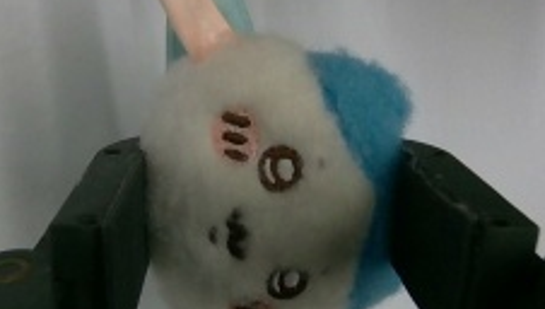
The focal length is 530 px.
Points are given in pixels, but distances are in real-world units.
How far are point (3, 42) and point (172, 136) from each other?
76mm

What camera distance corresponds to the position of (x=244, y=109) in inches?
3.04

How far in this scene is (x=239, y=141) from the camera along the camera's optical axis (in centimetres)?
7.7

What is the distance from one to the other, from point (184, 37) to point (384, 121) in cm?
3.4

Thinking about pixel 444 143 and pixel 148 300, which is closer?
pixel 148 300

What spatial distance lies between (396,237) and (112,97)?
9.2cm

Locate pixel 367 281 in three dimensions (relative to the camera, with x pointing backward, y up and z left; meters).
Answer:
(-0.086, -0.020, -0.015)

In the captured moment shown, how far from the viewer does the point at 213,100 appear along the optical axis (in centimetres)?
7.7

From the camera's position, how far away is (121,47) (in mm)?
143

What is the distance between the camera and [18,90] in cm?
13.0

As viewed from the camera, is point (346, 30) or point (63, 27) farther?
point (346, 30)

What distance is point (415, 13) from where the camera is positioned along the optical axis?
7.93 inches

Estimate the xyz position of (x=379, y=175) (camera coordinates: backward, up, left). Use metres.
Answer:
(-0.083, -0.003, -0.016)

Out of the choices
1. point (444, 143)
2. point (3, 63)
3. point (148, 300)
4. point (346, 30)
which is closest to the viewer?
point (3, 63)

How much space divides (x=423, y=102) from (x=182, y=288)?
152 mm

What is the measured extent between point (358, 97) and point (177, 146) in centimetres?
2.9

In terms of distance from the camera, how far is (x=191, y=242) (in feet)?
0.258

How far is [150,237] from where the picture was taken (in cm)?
8.3

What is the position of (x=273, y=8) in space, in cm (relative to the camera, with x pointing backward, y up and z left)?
(-16.8, 4.7, 0.0)

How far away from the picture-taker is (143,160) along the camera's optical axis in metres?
0.082

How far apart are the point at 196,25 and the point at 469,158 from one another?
176 millimetres

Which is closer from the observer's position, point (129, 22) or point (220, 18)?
point (220, 18)

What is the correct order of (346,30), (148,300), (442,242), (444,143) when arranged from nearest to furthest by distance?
1. (442,242)
2. (148,300)
3. (346,30)
4. (444,143)
